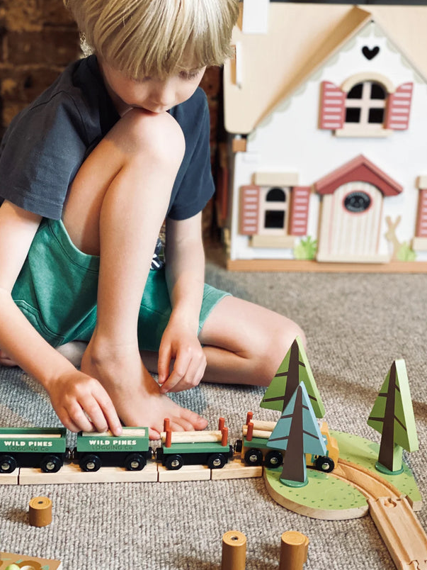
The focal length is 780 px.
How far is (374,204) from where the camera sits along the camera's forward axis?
1.43 m

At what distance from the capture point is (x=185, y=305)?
97cm

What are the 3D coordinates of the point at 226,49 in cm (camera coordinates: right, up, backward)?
(1, 24, -81)

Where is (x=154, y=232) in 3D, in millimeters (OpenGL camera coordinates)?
(-65, 58, -865)

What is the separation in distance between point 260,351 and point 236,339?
0.03m

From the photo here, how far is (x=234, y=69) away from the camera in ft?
4.49

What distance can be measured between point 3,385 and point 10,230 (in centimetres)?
25

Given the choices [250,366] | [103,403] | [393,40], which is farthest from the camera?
[393,40]

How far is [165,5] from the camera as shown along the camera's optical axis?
0.74 m

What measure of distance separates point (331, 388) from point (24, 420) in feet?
1.32

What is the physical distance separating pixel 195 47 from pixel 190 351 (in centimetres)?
34

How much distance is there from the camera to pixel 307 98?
1369 millimetres

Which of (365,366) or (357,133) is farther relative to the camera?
(357,133)

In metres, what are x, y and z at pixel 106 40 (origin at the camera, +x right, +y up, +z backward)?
(-0.11, 0.24, -0.77)

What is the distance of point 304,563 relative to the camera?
72cm

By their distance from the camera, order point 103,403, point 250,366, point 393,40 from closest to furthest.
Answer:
1. point 103,403
2. point 250,366
3. point 393,40

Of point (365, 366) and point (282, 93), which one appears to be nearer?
point (365, 366)

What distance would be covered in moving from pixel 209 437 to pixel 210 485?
50mm

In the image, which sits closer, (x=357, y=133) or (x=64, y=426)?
(x=64, y=426)

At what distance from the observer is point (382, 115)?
1.43 m

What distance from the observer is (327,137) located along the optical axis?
54.8 inches

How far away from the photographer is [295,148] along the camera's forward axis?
1392 millimetres

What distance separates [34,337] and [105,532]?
228 millimetres
